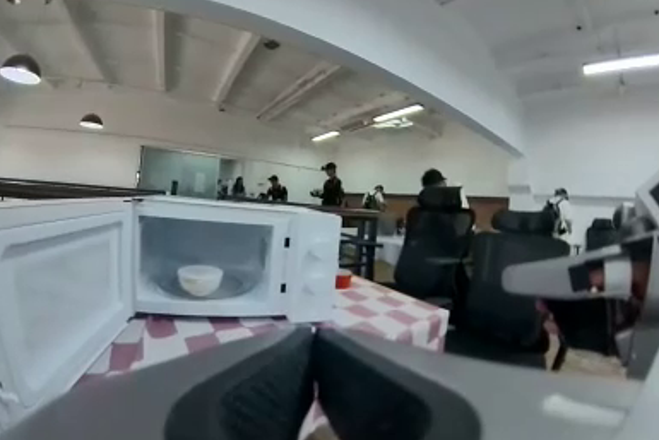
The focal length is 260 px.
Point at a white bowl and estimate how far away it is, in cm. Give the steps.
Pixel: (201, 279)
Opposite edges: (178, 280), (221, 280)
Apparent size = 221 - 178 = 43 px
Real size ≈ 9.3 cm
Depth = focal length · real size / apparent size = 260 · 9.3 / 43 = 56.2 cm
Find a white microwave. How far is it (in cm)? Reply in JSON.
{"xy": [312, 254], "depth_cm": 54.3}
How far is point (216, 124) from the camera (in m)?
5.99
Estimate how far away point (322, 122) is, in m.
6.29
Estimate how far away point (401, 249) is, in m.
1.70
